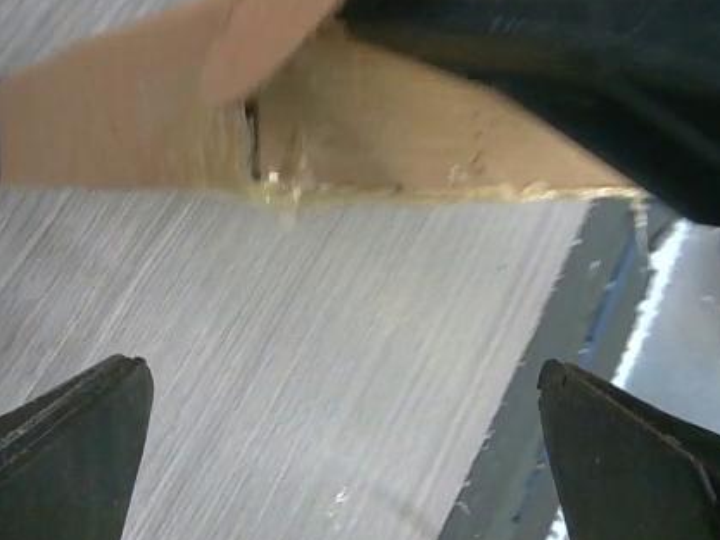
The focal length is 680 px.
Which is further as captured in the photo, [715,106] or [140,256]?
[140,256]

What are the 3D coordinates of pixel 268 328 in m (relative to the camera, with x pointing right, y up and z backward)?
(-0.037, -0.024, -0.272)

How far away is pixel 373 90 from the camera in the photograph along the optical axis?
125mm

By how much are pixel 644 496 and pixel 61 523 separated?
88 millimetres

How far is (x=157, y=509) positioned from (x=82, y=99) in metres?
0.158

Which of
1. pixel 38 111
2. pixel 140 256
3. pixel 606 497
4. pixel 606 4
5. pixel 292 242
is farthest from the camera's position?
pixel 292 242

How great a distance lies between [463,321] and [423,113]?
0.767 feet

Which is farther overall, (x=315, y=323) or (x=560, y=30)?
(x=315, y=323)

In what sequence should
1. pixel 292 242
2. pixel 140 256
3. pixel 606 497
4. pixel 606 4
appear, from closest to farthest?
1. pixel 606 4
2. pixel 606 497
3. pixel 140 256
4. pixel 292 242

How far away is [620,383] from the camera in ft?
1.598

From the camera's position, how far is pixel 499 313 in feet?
1.250

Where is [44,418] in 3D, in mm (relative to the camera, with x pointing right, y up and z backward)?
(-48, -23, -103)

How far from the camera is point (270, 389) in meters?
0.276

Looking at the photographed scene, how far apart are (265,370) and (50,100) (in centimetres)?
14.1

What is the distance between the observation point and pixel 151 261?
23.6cm

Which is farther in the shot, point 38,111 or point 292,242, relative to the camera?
point 292,242

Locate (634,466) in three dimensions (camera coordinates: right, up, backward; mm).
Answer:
(41, -29, -100)

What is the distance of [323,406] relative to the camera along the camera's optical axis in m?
0.297

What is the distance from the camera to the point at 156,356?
0.240 m

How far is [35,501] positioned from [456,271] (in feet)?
0.905

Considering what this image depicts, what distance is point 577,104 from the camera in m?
0.111

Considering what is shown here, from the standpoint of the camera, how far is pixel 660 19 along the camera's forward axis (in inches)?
3.16

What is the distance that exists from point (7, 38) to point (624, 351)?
1.406 ft
